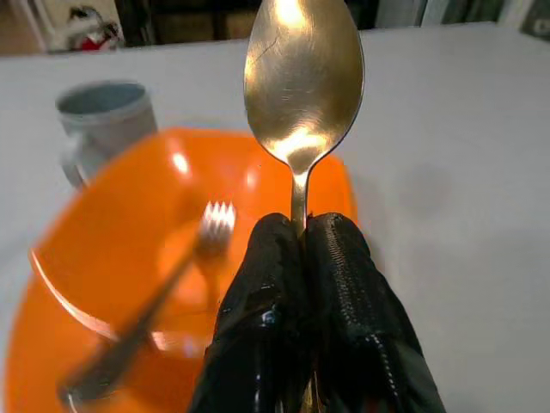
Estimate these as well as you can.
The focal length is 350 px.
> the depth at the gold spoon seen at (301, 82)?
The gold spoon seen at (301, 82) sits about 118 millimeters away.
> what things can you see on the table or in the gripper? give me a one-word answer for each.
spoon, fork, plate, mug
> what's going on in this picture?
a black gripper is holding a shiny spoon over a pale table, with an orange dish holding a fork and a grey mug behind it.
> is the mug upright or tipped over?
the mug is standing upright.
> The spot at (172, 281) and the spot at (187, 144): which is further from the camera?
Farther: the spot at (187, 144)
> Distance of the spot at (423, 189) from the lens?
About 336 millimeters.
